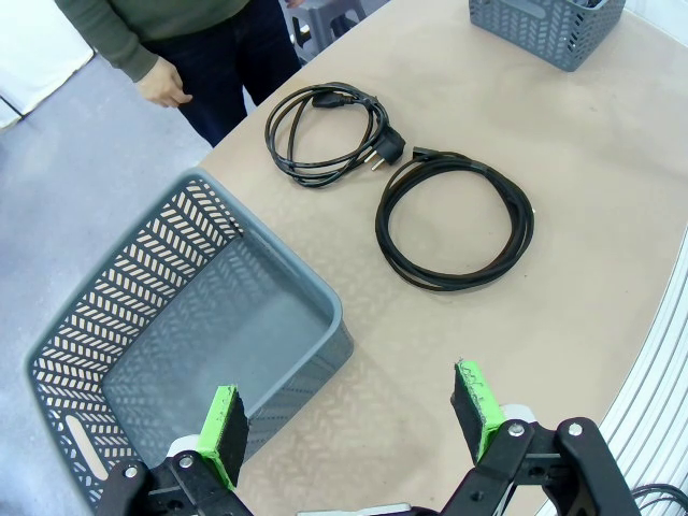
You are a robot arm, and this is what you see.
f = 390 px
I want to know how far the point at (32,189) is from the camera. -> 1843 mm
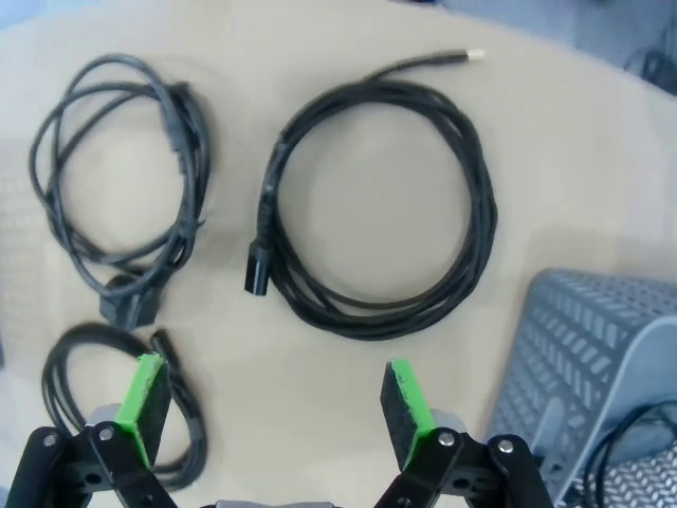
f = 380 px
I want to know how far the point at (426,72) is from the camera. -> 225 mm
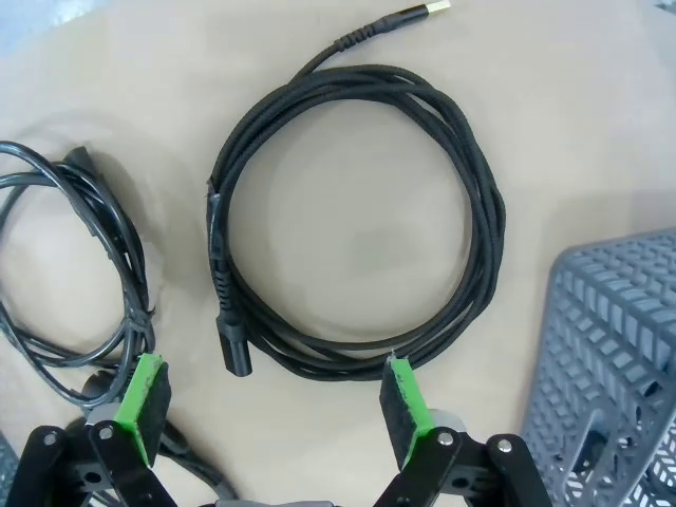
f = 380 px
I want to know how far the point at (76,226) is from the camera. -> 181 mm
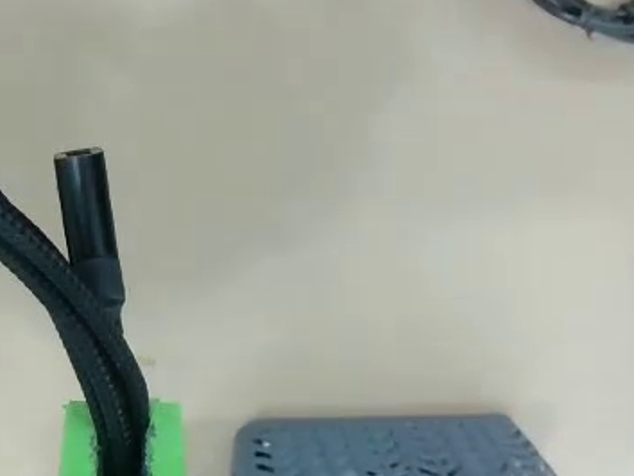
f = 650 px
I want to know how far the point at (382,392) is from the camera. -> 412 mm
